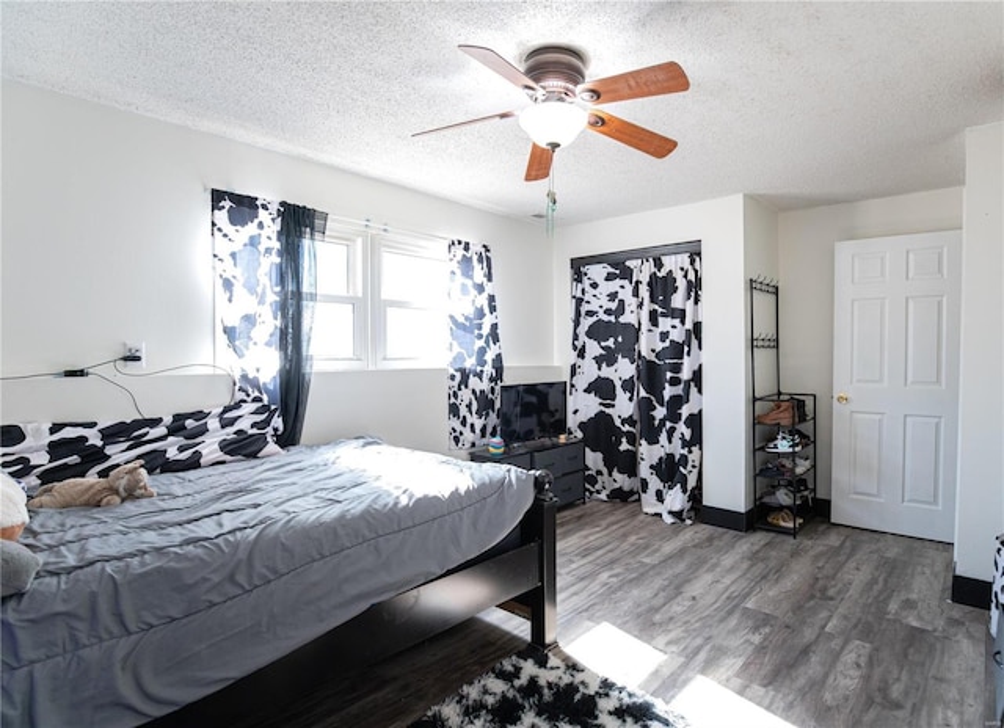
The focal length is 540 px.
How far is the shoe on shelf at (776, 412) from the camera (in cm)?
396.9
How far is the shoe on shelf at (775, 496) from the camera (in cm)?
397.3
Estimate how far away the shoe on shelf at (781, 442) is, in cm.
391.6
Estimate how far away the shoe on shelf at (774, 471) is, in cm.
396.3
